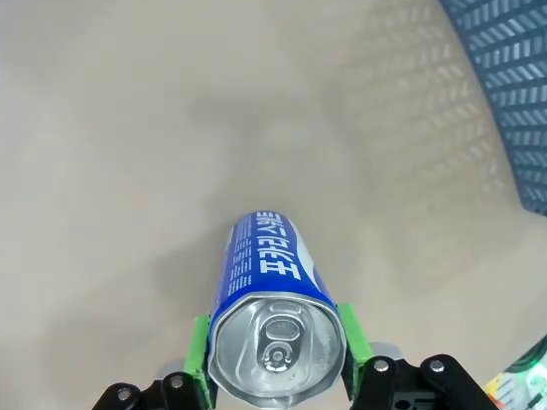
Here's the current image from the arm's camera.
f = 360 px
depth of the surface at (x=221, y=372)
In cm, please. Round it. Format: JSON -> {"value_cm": 12}
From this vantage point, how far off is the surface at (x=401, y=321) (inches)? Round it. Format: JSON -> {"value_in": 11}
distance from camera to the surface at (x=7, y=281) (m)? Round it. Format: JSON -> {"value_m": 0.22}
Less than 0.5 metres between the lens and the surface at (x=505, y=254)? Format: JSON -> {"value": true}
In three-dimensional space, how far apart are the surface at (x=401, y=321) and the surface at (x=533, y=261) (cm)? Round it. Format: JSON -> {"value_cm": 16}
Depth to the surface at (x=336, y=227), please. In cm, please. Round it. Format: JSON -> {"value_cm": 25}
